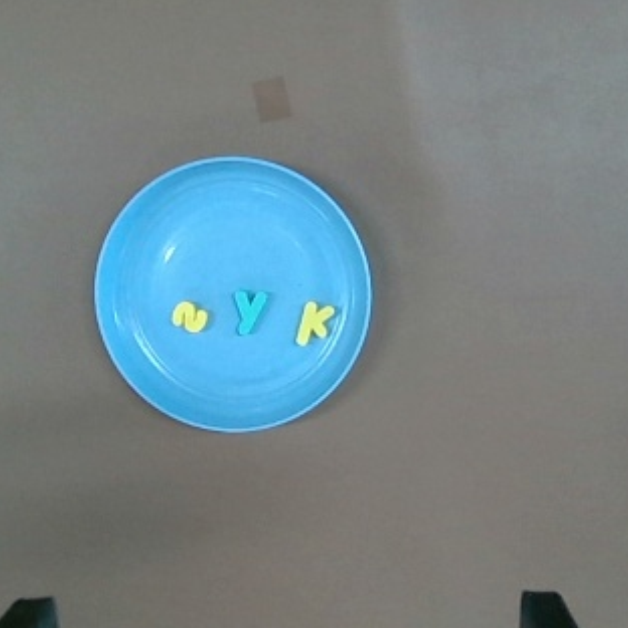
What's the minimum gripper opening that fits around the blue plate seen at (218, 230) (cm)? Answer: 19.8
